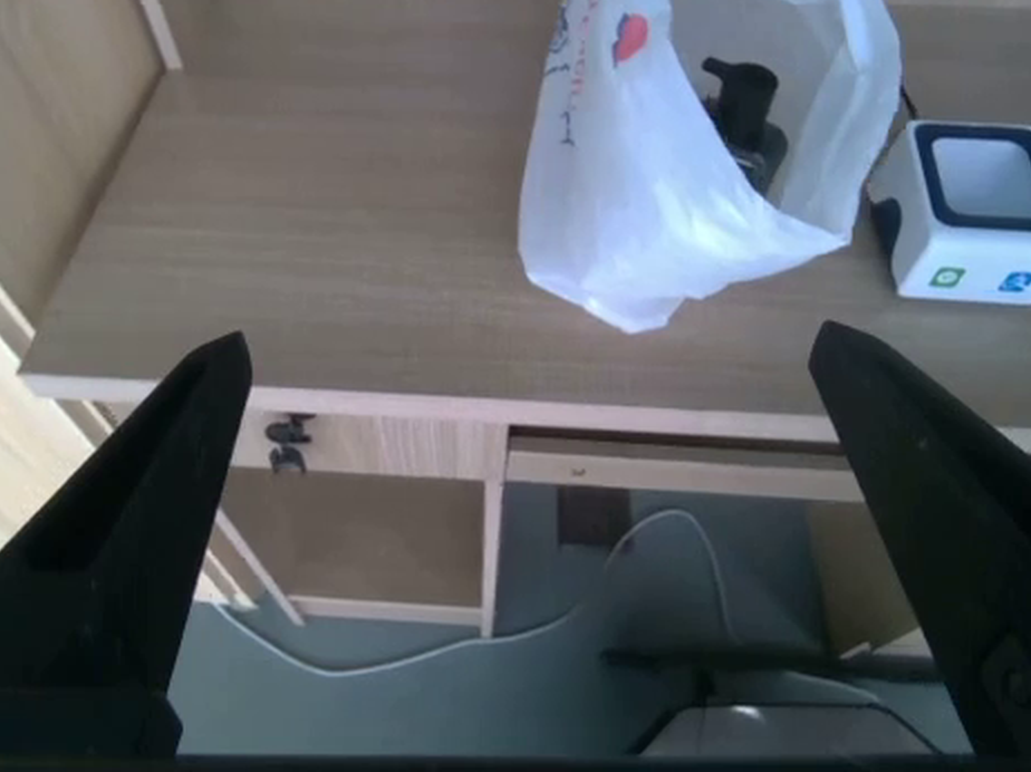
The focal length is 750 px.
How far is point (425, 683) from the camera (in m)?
1.030
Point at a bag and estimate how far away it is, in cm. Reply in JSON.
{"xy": [650, 226], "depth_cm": 38.8}
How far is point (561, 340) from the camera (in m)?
0.482
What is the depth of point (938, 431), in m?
0.095
